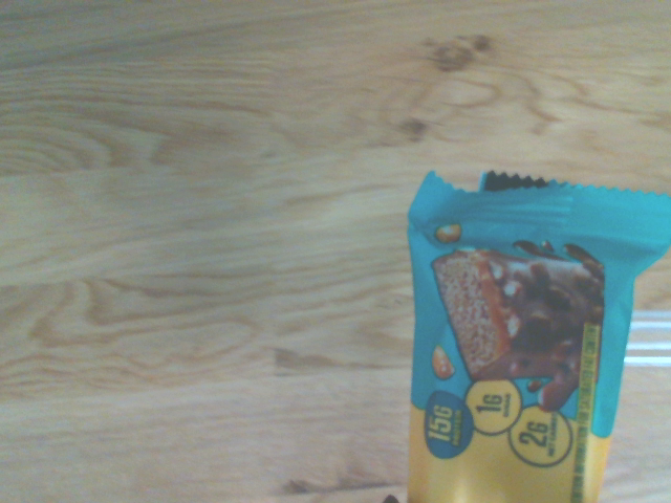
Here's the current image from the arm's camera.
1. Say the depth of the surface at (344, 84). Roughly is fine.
30 centimeters.
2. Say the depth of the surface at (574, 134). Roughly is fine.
30 centimeters.
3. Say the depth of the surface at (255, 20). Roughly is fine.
30 centimeters.
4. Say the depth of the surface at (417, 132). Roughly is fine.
30 centimeters.
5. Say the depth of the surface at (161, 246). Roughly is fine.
29 centimeters.
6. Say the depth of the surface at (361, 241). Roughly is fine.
29 centimeters.
